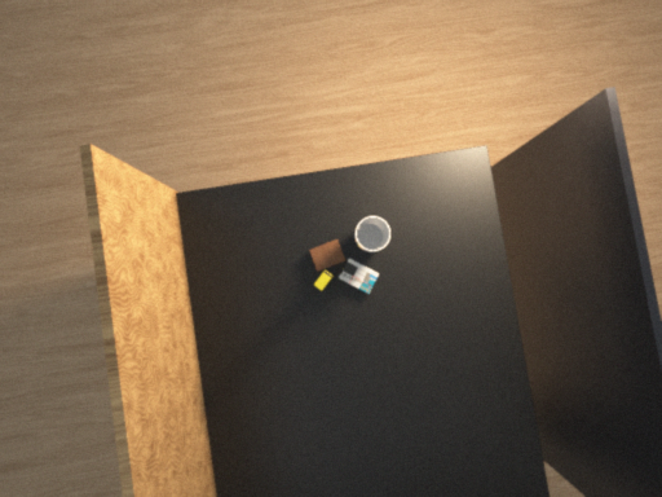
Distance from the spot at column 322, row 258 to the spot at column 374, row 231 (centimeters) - 15.9 cm
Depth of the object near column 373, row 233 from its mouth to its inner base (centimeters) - 9.3 cm
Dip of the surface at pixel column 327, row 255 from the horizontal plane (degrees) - 0 deg
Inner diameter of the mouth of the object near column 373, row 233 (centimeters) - 8.3 cm
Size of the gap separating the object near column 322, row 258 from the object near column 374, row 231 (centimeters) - 4.4 cm
